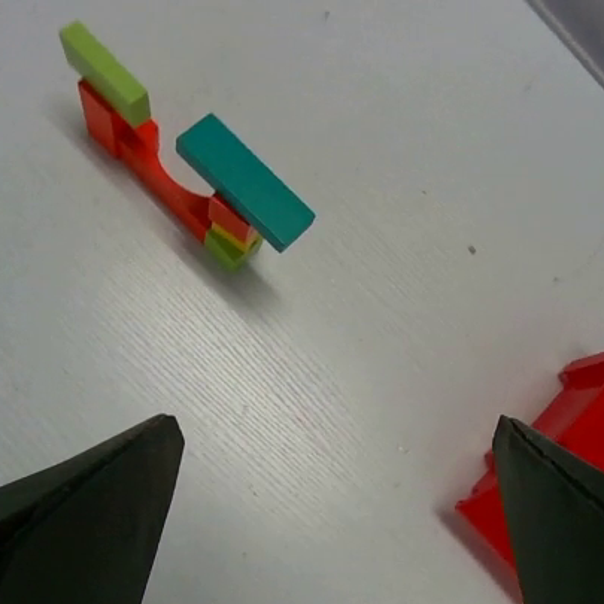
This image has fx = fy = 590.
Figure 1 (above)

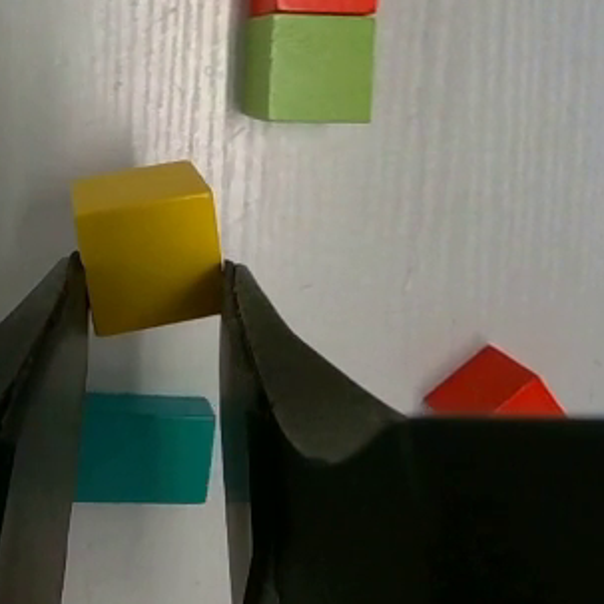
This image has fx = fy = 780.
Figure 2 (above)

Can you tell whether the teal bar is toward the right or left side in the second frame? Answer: left
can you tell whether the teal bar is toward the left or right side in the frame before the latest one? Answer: left
